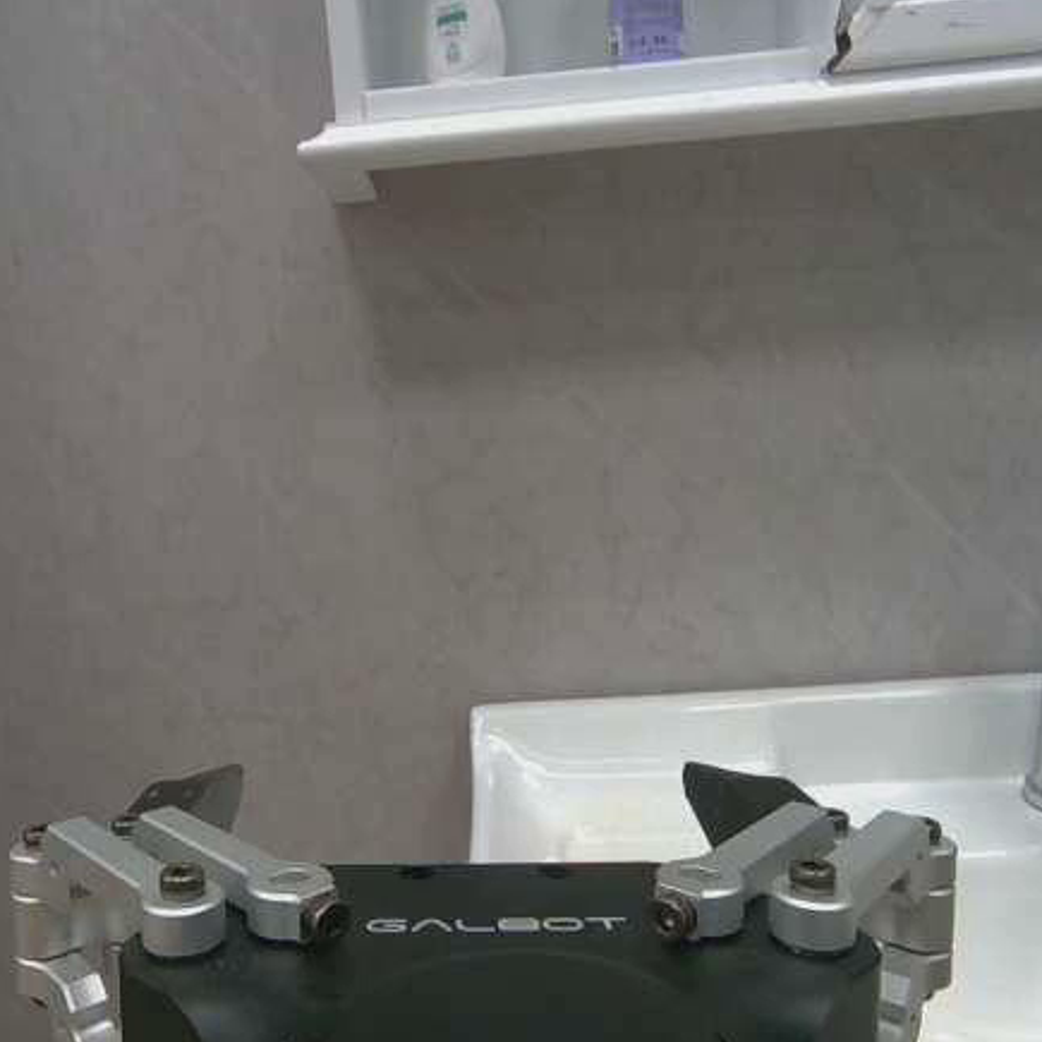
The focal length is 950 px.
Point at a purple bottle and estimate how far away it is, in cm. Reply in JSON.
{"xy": [633, 20], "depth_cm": 53.8}
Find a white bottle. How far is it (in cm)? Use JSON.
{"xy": [468, 44], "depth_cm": 54.0}
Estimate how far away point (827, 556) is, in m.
0.672
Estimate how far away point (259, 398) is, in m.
0.674
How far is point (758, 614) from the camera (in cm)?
68.4
